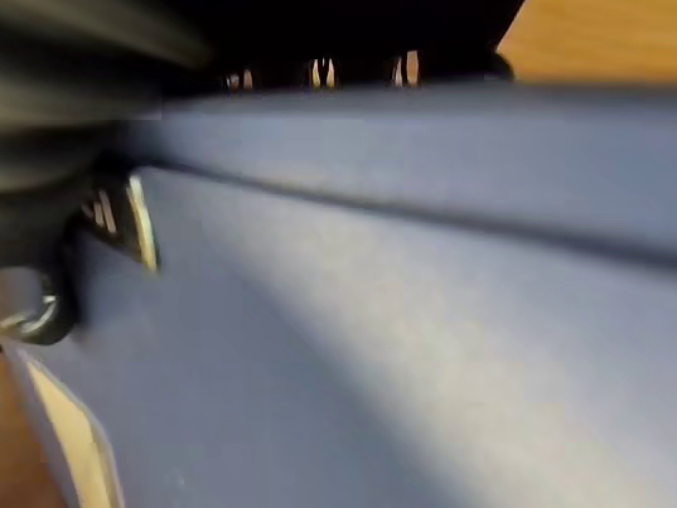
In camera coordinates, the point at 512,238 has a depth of 4 centimeters.
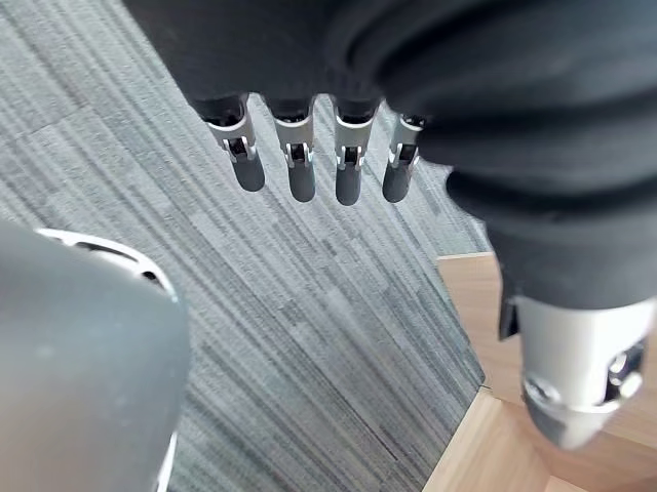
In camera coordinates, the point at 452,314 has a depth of 89 centimeters.
